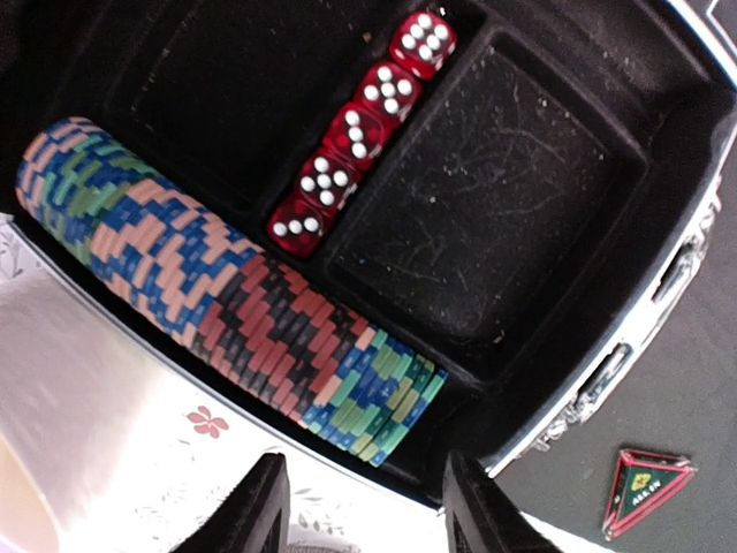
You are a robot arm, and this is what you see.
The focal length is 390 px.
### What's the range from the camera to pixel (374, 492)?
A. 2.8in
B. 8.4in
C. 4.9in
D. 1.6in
C

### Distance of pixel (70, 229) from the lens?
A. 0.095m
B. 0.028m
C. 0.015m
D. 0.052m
A

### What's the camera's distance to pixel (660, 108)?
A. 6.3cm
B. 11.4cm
B

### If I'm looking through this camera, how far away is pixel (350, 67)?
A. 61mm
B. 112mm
B

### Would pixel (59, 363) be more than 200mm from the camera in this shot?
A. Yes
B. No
B

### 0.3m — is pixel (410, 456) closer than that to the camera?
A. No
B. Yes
B

